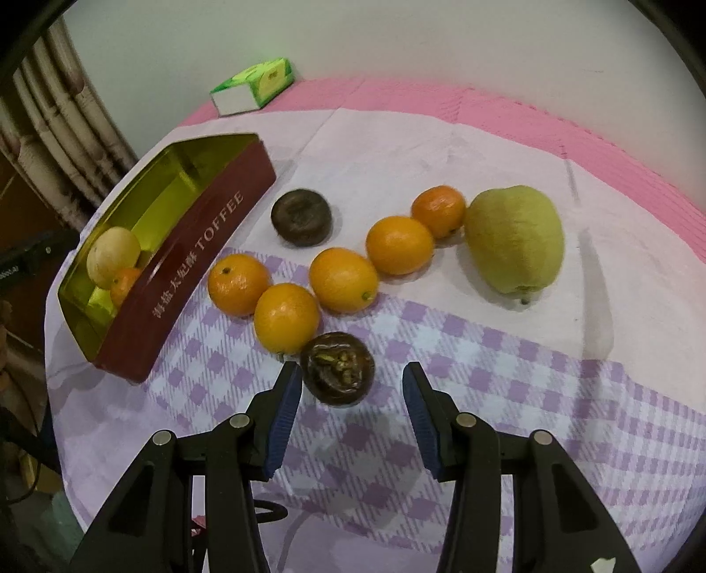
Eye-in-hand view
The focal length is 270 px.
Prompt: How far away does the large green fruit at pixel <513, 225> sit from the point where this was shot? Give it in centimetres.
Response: 11.7 centimetres

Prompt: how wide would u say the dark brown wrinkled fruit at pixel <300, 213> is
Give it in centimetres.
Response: 4.1 centimetres

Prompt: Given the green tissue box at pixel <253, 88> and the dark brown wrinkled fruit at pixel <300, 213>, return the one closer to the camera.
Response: the dark brown wrinkled fruit

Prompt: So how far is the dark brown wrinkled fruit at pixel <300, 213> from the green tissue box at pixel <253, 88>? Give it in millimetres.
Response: 329 millimetres

